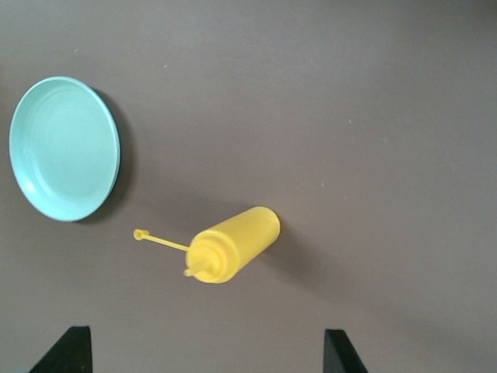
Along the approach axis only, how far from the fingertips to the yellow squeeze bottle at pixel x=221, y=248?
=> 0.170 m in the pointing direction.
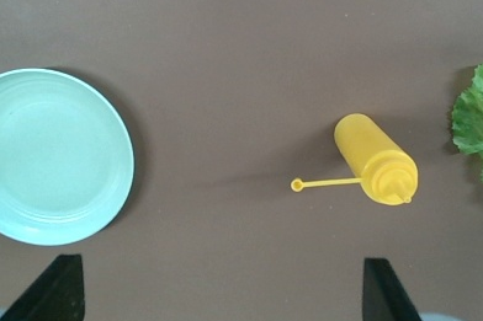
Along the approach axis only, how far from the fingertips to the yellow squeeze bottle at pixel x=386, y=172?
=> 0.218 m in the pointing direction.
